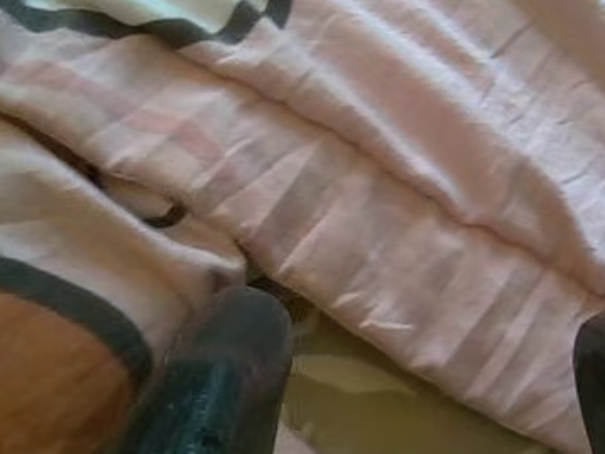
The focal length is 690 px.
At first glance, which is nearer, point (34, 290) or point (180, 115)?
point (34, 290)

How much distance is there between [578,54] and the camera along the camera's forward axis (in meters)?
0.27

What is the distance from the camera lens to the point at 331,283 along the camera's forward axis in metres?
0.22

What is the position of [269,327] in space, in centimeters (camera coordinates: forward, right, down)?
(9.7, -0.5, 1.4)

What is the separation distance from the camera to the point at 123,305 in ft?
0.64

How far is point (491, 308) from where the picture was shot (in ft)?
0.72

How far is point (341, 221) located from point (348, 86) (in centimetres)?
5.0

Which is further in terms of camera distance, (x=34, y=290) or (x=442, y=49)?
(x=442, y=49)

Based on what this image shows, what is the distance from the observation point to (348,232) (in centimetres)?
22.2

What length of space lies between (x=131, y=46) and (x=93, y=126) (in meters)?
0.03

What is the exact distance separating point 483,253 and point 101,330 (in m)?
0.12

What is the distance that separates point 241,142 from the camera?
0.724 ft

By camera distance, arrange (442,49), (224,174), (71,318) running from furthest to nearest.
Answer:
(442,49), (224,174), (71,318)

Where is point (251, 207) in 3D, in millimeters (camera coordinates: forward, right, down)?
(215, -16, -5)

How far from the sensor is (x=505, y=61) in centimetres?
27.1

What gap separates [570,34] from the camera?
274mm

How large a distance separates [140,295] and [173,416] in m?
0.13

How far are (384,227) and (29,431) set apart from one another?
0.12 meters

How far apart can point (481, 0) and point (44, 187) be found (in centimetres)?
18.9

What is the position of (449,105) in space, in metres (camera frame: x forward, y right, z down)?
(0.240, 0.052, -0.043)

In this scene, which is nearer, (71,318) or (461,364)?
(71,318)

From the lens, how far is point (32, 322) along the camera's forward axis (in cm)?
18.6

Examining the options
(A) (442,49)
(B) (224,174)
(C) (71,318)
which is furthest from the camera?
(A) (442,49)
